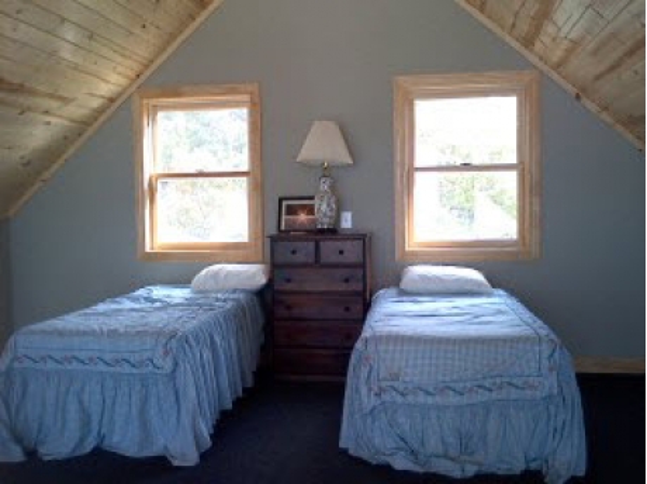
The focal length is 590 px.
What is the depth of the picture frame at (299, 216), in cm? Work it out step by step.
Edges: (278, 213), (315, 213)
Real size ≈ 25.6 cm
Apparent size = 315 - 278 = 37 px
Distance = focal length × real size / apparent size = 590 × 25.6 / 37 = 408.2 cm
